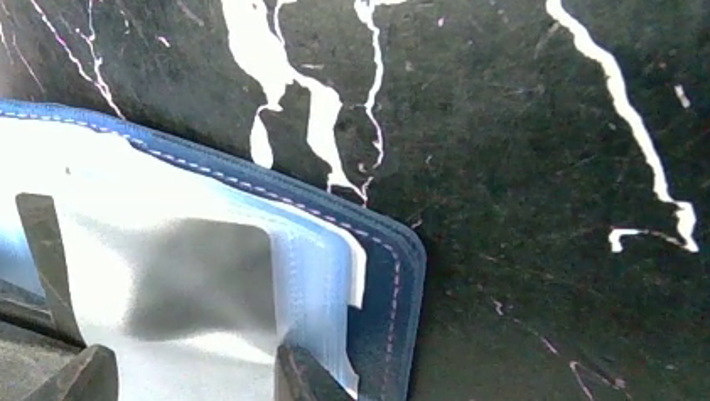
Q1. How far from the camera would you say pixel 604,334 is?
A1. 11.0cm

Q2. in the picture how much farther away pixel 334,216 is than pixel 510,27
A2. 3.0cm

Q3. Say how far pixel 91,194 is from pixel 334,216.
A3. 5.1cm

Q4. Please verify whether the lens is less than 5cm from pixel 516,374.
A4. no

Q5. Pixel 398,285 is how far from the camera?
A5. 12.4cm

